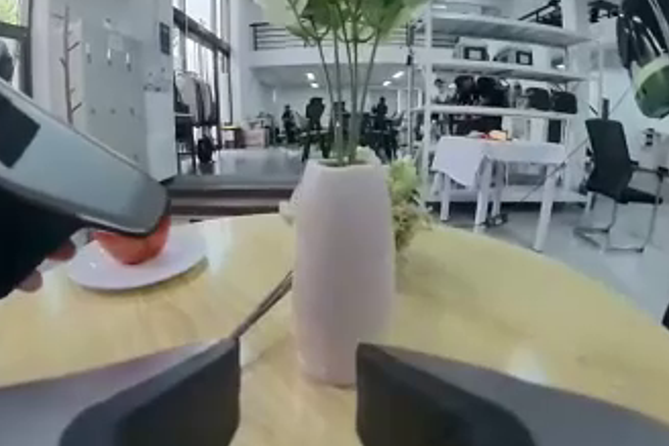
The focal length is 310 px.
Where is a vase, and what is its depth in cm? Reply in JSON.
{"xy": [343, 296], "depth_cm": 14.3}
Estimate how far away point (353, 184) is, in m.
0.138
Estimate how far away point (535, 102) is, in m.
2.550
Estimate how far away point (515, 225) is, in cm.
233.6
